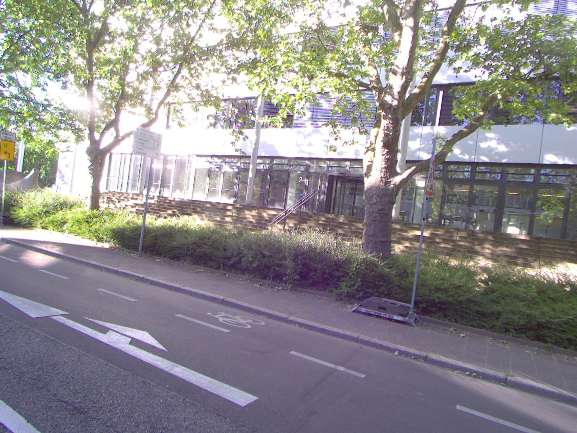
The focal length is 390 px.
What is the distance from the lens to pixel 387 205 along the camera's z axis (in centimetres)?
876

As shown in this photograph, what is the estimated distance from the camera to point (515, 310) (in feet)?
24.0

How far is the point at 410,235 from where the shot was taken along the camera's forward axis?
15477 mm

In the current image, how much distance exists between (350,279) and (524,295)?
313 centimetres

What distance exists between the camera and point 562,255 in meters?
13.3

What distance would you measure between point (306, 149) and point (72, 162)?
76.6ft

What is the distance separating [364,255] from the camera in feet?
28.5

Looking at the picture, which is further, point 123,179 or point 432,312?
point 123,179

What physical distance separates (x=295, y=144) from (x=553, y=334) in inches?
723

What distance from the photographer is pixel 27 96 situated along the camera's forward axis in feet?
65.8

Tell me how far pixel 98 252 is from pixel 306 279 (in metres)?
6.15

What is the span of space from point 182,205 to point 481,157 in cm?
1521

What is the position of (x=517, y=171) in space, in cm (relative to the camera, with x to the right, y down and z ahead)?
(1270, -238, 2291)

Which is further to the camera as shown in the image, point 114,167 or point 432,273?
point 114,167

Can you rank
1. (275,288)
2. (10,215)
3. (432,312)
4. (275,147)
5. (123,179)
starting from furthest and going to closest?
(123,179) > (275,147) > (10,215) > (275,288) > (432,312)

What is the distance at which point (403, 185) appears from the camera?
350 inches

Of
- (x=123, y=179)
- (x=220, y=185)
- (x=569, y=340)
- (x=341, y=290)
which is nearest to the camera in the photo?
(x=569, y=340)

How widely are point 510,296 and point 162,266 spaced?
7.81m

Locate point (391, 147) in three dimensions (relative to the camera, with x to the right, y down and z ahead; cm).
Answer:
(225, -145, 881)

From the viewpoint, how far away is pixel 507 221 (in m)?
20.9

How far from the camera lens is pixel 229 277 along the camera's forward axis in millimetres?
9663

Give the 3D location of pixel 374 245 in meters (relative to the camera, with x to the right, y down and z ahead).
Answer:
(1.87, 0.62, 8.79)

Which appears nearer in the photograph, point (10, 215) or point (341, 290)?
point (341, 290)
